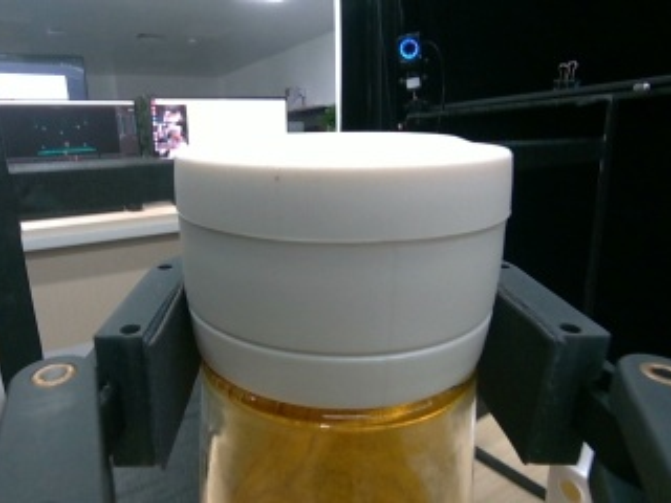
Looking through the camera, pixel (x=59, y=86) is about 3.131 meters away.
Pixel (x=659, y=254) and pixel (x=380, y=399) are 1.072 meters apart.
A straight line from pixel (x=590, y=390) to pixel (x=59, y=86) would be 3.885 meters long.
